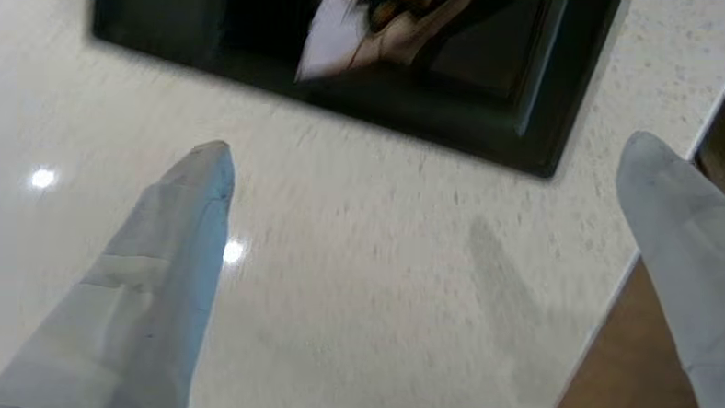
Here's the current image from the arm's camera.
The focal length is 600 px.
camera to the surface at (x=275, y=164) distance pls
approx. 326 mm

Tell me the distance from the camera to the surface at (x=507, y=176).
approx. 303 mm

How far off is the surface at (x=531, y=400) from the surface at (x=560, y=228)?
approx. 106 mm

